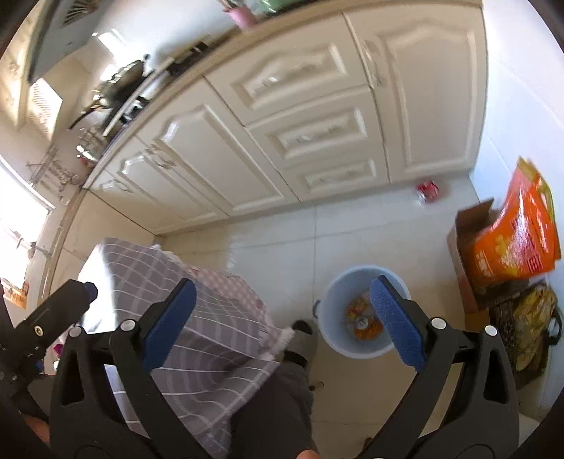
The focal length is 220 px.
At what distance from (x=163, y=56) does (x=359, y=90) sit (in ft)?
3.579

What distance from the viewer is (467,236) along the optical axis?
53.7cm

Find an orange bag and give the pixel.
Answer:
(514, 240)

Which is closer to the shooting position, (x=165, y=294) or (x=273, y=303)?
(x=165, y=294)

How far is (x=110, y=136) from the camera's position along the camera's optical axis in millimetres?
1199

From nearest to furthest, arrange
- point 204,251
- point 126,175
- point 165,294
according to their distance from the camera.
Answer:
point 165,294 → point 126,175 → point 204,251

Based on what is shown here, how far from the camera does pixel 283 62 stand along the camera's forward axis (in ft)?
1.486

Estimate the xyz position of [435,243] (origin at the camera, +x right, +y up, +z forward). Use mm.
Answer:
(595, -101, 696)

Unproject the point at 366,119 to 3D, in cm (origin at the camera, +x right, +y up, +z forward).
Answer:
(25.0, 29.9, 58.0)

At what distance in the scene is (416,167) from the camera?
0.724 meters

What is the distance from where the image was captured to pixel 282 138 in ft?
2.260

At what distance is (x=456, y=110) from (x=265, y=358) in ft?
2.757

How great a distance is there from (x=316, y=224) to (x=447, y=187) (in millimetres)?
650

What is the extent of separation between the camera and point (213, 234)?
1292 millimetres

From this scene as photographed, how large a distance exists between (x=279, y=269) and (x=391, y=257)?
493mm

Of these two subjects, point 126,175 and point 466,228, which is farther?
point 126,175

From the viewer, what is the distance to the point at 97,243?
1040mm

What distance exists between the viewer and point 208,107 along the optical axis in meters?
0.583
